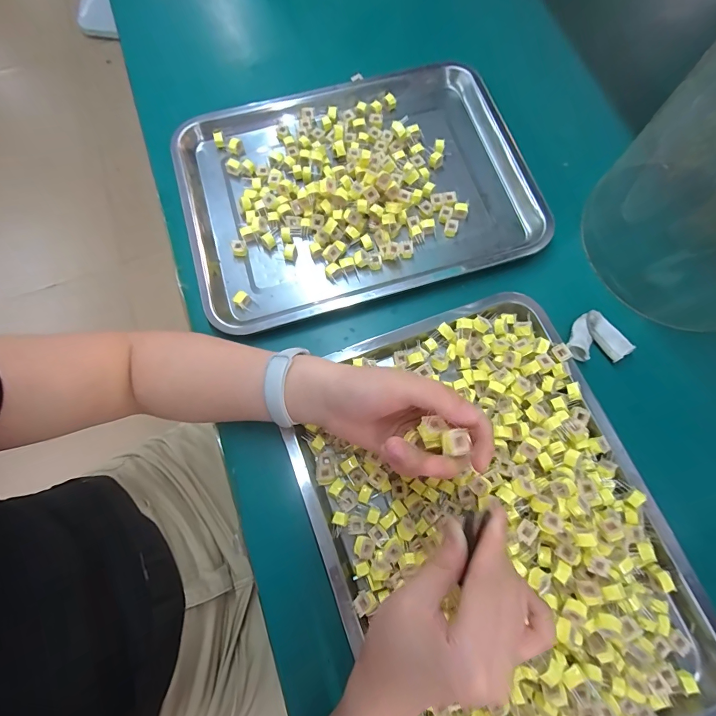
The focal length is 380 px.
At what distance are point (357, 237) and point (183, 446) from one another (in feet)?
1.23

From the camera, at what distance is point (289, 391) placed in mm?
300

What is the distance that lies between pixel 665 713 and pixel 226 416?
1.429 ft

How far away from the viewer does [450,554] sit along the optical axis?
23.3 centimetres

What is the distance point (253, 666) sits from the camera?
0.46 meters

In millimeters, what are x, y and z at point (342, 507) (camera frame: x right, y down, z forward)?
(-15, 138, 348)

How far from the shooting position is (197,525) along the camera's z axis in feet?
1.56

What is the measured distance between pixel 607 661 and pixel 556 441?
165 mm

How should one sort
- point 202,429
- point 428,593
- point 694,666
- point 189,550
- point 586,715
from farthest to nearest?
point 202,429
point 189,550
point 694,666
point 586,715
point 428,593

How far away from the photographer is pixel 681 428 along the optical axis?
0.47 meters

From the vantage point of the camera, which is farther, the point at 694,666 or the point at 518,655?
the point at 694,666

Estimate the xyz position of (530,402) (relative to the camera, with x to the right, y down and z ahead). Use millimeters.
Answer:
(162, 42, 357)

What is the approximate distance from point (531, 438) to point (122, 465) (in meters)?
0.50

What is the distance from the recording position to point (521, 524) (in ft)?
1.04

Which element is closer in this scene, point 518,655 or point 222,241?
point 518,655

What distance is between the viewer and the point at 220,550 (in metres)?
0.48

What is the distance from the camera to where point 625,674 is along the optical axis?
297mm

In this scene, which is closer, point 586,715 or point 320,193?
point 586,715

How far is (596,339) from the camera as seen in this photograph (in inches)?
15.70

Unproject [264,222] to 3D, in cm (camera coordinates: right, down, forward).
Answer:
(-10.5, -15.3, 42.7)

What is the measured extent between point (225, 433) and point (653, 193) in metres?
0.48

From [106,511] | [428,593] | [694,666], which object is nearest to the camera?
[428,593]

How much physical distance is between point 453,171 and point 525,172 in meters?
0.08
